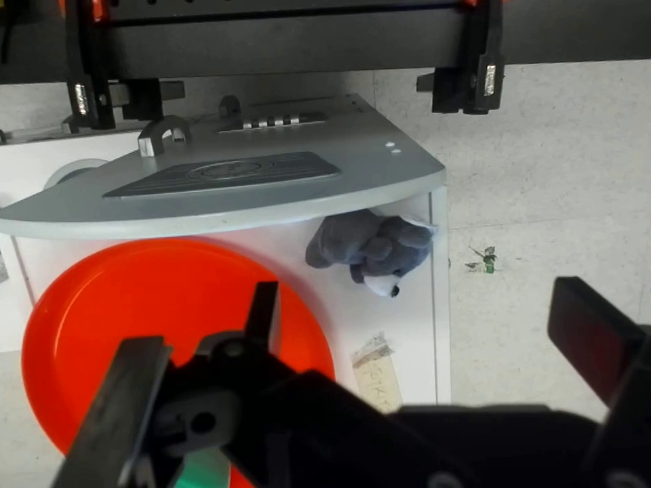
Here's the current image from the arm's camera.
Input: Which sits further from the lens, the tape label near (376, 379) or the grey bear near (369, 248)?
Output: The tape label.
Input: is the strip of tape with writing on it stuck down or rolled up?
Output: it's stuck down flat on the white surface.
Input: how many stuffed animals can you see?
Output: just one
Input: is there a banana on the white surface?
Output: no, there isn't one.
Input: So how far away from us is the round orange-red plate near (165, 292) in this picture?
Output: 29.0cm.
